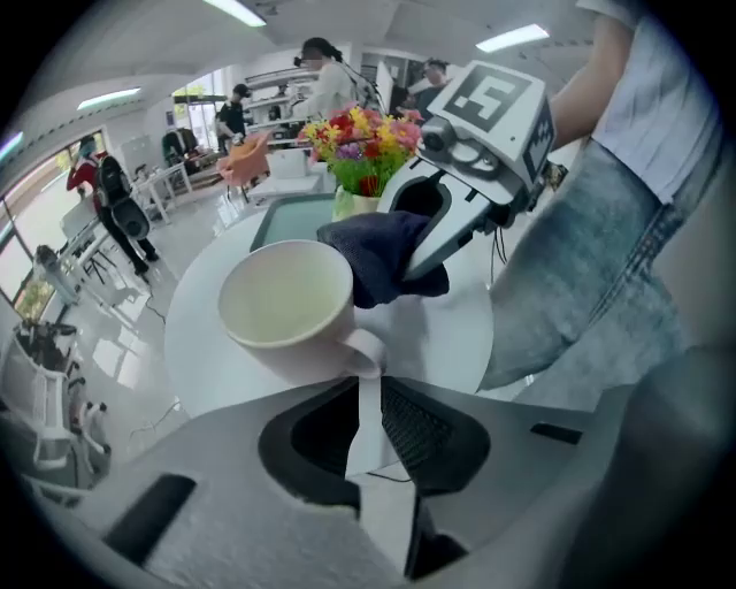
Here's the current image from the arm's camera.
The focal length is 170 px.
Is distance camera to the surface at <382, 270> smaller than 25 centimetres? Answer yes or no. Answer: yes
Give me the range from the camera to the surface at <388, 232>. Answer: Close to 11.6 centimetres.
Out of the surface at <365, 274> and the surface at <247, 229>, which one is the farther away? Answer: The surface at <247, 229> is further away.
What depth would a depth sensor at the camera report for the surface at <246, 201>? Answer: About 181.6 centimetres from the camera.
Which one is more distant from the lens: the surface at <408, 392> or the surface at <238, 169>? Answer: The surface at <238, 169> is the farther one.
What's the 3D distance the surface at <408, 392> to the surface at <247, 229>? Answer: approx 36.1 centimetres
